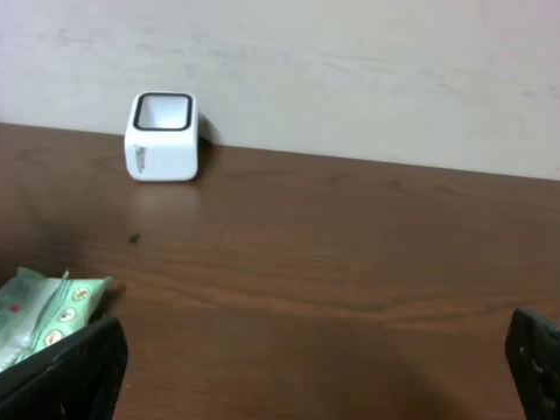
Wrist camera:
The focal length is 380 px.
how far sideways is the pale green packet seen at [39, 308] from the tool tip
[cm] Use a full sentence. The left/right gap between the gripper fingers and the pale green packet seen at [39, 308] measures 19 centimeters to the left.
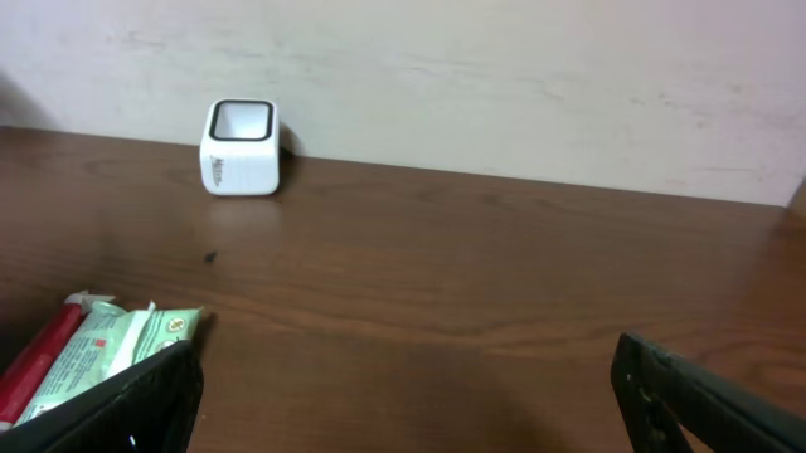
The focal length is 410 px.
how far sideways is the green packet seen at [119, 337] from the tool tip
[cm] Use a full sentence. The left/right gap between the gripper fingers and the green packet seen at [119, 337] measures 19 centimeters to the left.
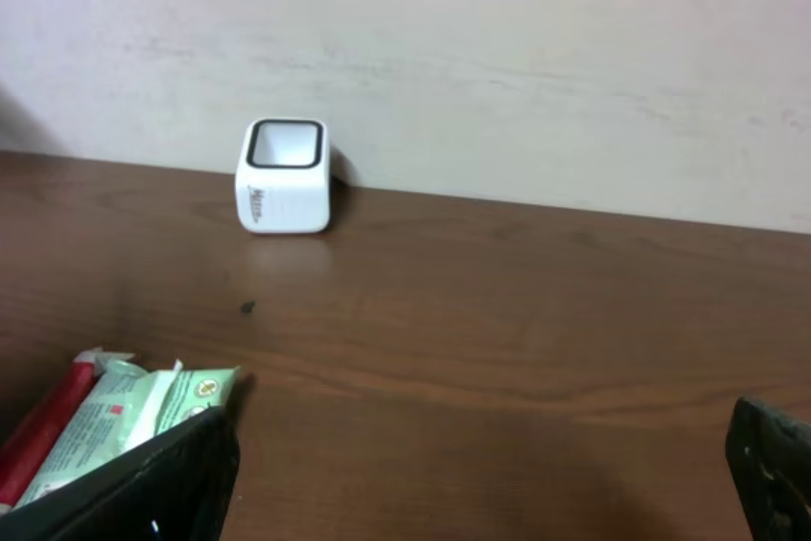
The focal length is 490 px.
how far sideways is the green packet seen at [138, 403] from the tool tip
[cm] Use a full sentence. The left/right gap between the gripper fingers and the green packet seen at [138, 403] measures 19 centimeters to the left.
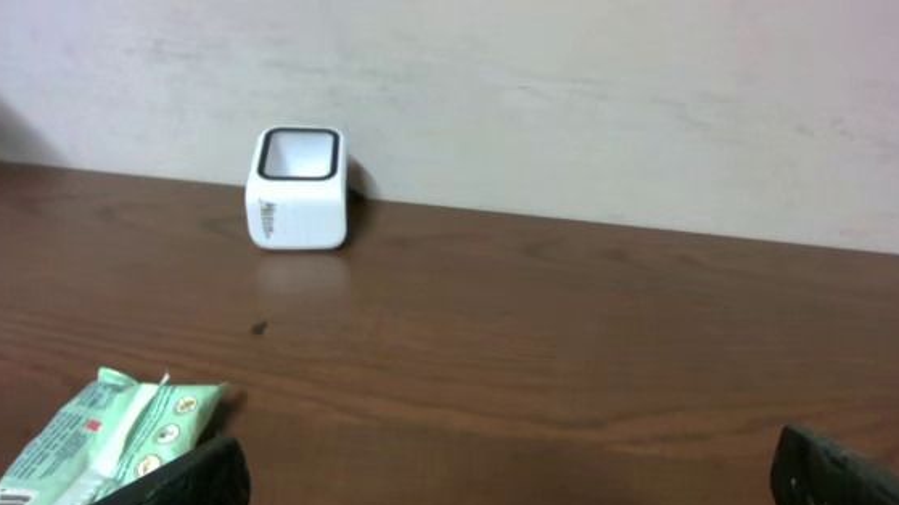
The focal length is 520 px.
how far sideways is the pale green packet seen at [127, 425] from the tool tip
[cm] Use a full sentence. The left/right gap between the gripper fingers and the pale green packet seen at [127, 425] measures 19 centimeters to the left.
